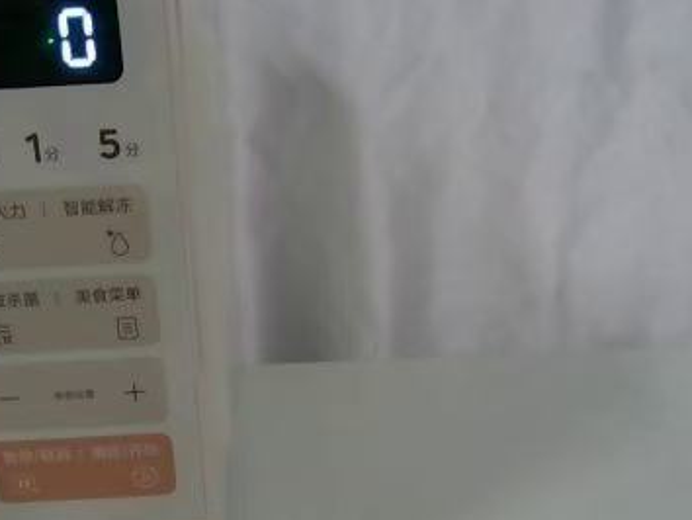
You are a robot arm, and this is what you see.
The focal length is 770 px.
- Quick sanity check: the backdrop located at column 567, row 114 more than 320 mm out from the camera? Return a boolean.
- true
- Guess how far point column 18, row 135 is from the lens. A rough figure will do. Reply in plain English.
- About 203 mm.
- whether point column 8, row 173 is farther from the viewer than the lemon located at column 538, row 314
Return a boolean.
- I can't tell, because I don't see any lemon.
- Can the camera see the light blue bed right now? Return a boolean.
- false
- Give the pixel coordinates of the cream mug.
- I can't tell, because I don't see any cream mug.
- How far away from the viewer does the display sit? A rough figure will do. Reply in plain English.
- It's roughly 196 mm from the lens.
